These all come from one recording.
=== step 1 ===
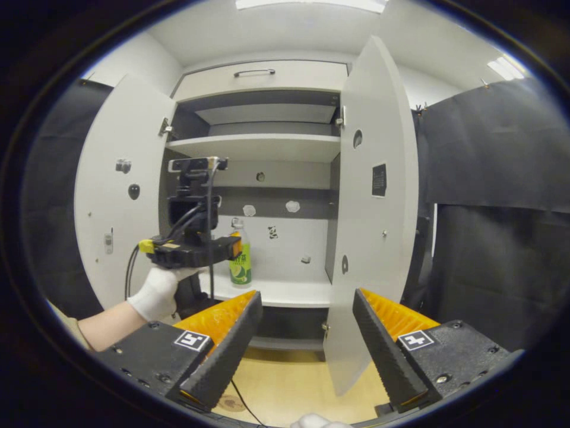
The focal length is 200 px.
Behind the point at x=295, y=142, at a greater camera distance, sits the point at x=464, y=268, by 79 millimetres.
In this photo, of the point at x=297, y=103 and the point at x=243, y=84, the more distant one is the point at x=297, y=103.
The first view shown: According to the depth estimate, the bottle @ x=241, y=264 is 512 millimetres from the camera.
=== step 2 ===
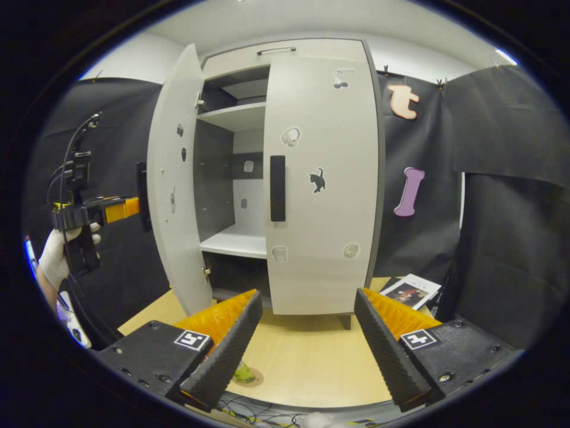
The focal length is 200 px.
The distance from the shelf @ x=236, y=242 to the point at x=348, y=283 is 361 millimetres.
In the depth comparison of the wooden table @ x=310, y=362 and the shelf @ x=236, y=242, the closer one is the wooden table.
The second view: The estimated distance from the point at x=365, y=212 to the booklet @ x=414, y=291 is 483 millimetres.
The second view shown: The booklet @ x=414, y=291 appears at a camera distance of 552 millimetres.
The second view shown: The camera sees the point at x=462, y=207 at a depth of 750 millimetres.
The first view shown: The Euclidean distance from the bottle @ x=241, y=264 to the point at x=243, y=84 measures 582 millimetres.
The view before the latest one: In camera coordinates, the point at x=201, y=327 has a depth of 85 millimetres.
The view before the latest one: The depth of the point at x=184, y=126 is 494 millimetres.
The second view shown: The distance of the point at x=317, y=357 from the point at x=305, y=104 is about 730 millimetres.
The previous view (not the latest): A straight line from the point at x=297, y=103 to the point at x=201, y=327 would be 645 millimetres long.
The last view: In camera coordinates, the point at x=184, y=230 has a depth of 439 millimetres.
